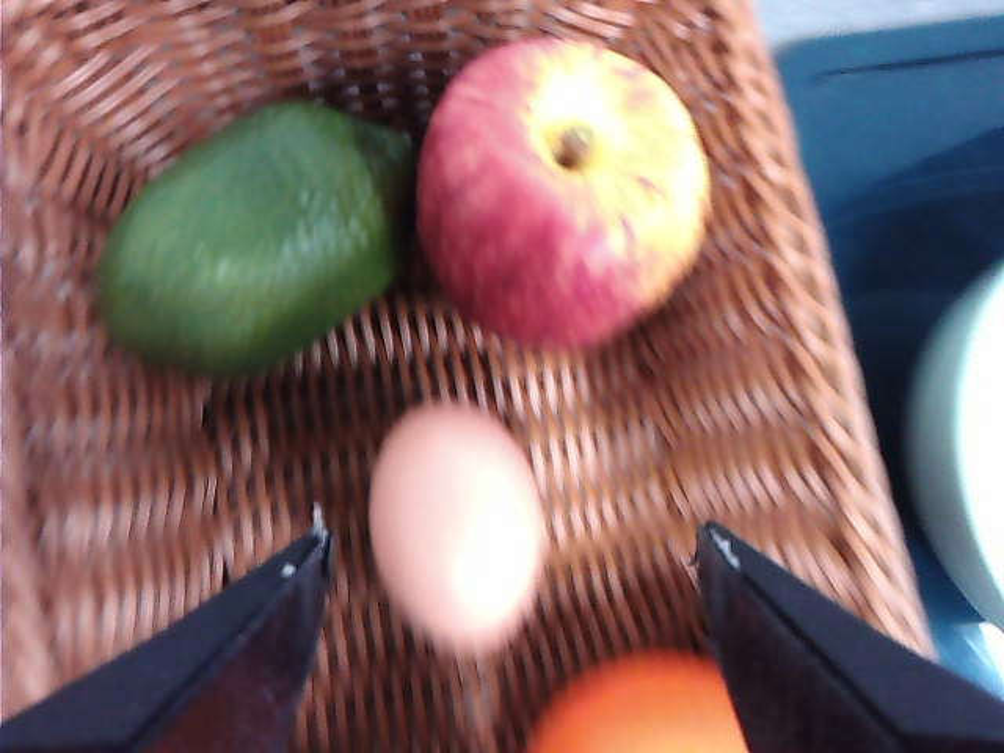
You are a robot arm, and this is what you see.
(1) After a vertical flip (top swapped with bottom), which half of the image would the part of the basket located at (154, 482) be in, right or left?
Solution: Left.
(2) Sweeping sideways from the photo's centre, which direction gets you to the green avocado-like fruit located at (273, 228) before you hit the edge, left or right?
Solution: Left.
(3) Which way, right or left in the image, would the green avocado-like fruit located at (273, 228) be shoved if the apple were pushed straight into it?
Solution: Left.
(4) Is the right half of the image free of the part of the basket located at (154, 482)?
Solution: Yes.
